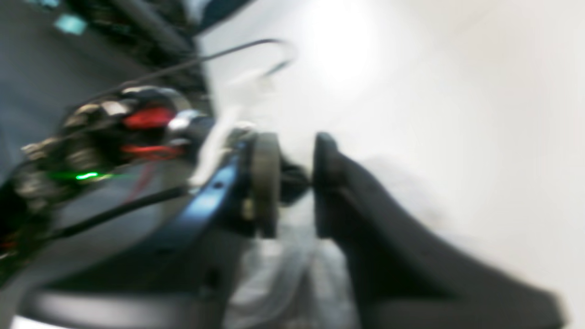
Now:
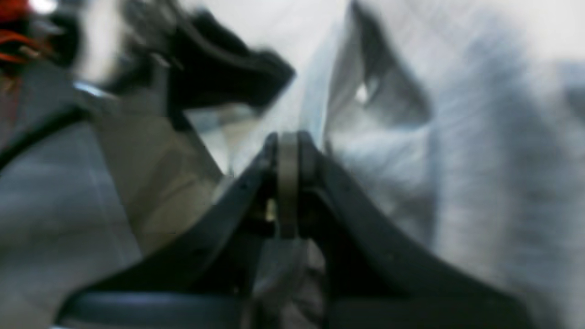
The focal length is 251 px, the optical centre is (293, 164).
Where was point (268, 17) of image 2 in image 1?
[306, 137]
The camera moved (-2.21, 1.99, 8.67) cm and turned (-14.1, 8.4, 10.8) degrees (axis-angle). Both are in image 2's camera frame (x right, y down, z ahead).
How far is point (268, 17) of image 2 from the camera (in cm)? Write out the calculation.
Match in image 1: (306, 137)
Lens distortion: small
With the camera's turn undone = (306, 137) rotated by (14.1, -8.4, -10.8) degrees = (257, 73)
Shift in y = 73 − 17 = 56 px
Pixels from centre = 73 − 164 = -91 px
Depth = (focal length × move down − pixels from centre × move ahead) ÷ shift = (251 × 1.99 − (-91) × 8.67) ÷ 56 = (499.49 − (-788.97)) ÷ 56 = 1288.46 ÷ 56 = 23.0 cm
